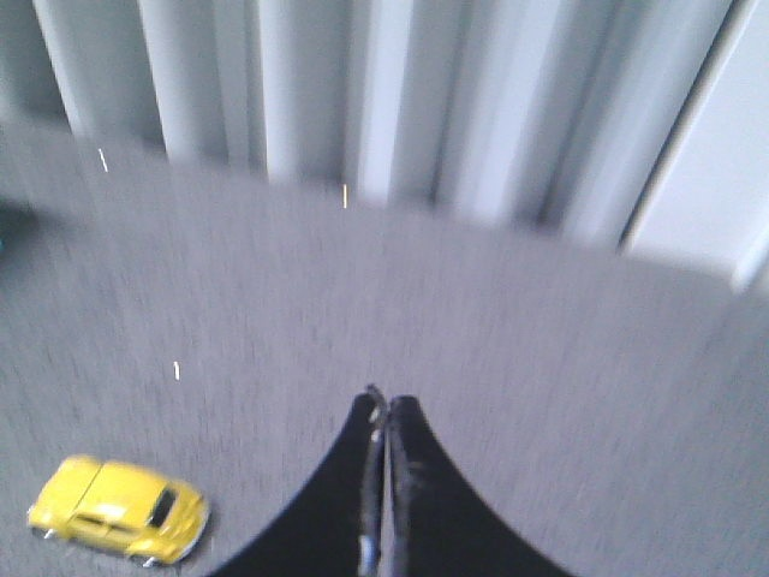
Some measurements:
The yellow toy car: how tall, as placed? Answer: ~2.5 centimetres
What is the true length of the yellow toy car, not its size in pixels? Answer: ~10.8 centimetres
